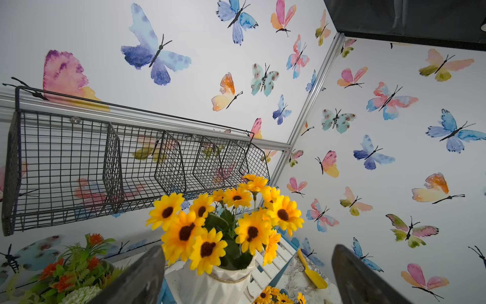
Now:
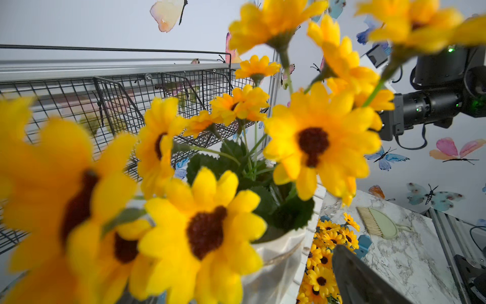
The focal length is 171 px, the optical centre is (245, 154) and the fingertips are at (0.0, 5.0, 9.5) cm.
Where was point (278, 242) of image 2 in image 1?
[231, 272]
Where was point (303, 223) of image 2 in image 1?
[245, 267]
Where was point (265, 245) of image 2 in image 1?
[225, 270]
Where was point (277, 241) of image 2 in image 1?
[231, 271]
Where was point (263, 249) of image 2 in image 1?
[223, 271]
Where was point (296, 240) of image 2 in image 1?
[240, 275]
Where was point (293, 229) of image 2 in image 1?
[240, 269]
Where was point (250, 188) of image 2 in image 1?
[226, 240]
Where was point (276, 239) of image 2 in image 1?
[231, 270]
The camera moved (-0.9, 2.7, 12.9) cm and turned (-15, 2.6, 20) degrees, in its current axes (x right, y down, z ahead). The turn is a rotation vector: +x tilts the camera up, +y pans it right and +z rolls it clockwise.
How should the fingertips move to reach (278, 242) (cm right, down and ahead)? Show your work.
Match in image 1: (231, 272)
Lens distortion: small, but non-square pixels can throw off triangulation
Depth ≈ 9.7 cm
Right of the camera ≈ 1.9 cm
Down from the camera ≈ 4.6 cm
Offset = (right, down, depth) - fingertips = (1.9, 4.6, 9.7) - (0.0, 5.0, 9.5) = (1.9, -0.4, 0.2) cm
Between the fingers? yes
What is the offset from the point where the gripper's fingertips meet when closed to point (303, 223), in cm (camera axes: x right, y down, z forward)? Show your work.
Match in image 1: (245, 267)
Lens distortion: small, but non-square pixels can throw off triangulation
Depth ≈ 9.6 cm
Right of the camera ≈ 3.3 cm
Down from the camera ≈ 3.6 cm
Offset = (right, down, depth) - fingertips = (3.3, 3.6, 9.6) - (0.0, 5.0, 9.5) = (3.3, -1.4, 0.1) cm
Between the fingers? maybe
